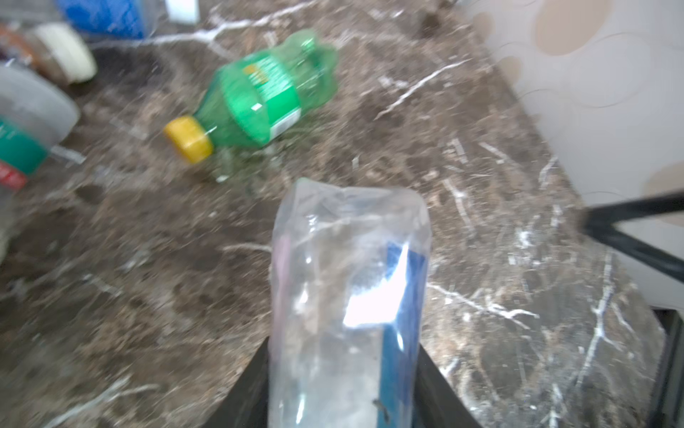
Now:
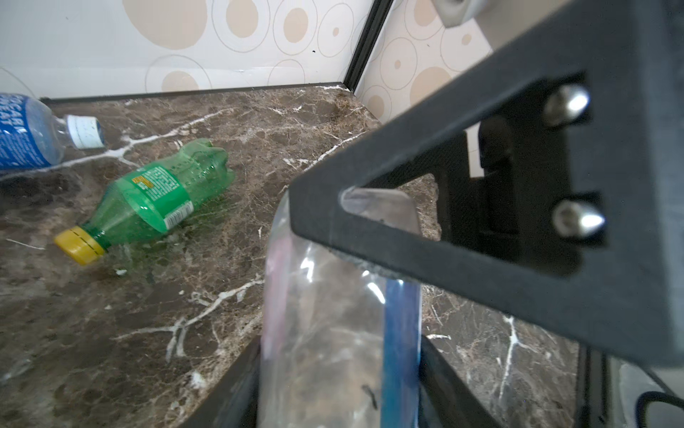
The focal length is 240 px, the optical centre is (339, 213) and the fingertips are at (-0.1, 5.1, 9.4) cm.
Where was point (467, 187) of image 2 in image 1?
out of view
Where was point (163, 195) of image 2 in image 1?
[276, 95]
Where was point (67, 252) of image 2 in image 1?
[181, 144]
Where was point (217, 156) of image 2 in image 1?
[326, 56]
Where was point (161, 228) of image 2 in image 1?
[266, 135]
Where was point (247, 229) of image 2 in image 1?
[343, 156]
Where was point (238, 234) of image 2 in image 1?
[333, 160]
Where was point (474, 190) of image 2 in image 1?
out of view
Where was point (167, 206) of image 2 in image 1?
[278, 110]
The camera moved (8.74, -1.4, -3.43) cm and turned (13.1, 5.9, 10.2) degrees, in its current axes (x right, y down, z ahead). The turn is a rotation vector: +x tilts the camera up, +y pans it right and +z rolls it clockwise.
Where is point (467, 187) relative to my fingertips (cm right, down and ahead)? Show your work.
Match in image 1: out of view, so can't triangulate
Estimated depth ≈ 11.9 cm
Right of the camera = (x - centre x) * depth / focal length = (467 - 339) * 11.9 / 240 = 6.3 cm
Down from the camera = (y - centre y) * depth / focal length = (187 - 213) * 11.9 / 240 = -1.3 cm
From the fingertips = (right, down, depth) - fingertips = (6.3, -1.3, 11.9) - (-0.1, 5.1, 9.4) = (6.4, -6.4, 2.5) cm
Between the fingers? no
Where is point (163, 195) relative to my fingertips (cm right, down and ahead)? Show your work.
Match in image 1: (276, 95)
Lens distortion: small
With the camera's turn undone = (276, 95) rotated by (-13.1, -5.9, -10.2) degrees = (240, 168)
Parallax in x = 240 - 163 = 77 px
Pixels from centre = 240 - 339 = -99 px
Depth = (focal length * move right - pixels from centre * move ahead) / parallax = (240 * 8.74 - (-99) * (-3.43)) / 77 = (2097.6 - 339.57) / 77 = 1758.03 / 77 = 22.8 cm
Right of the camera = (x - centre x) * depth / focal length = (163 - 339) * 22.8 / 240 = -16.7 cm
Down from the camera = (y - centre y) * depth / focal length = (195 - 213) * 22.8 / 240 = -1.7 cm
From the fingertips = (right, down, depth) - fingertips = (-16.7, -1.7, 22.8) - (-0.1, 5.1, 9.4) = (-16.6, -6.8, 13.4) cm
Between the fingers? no
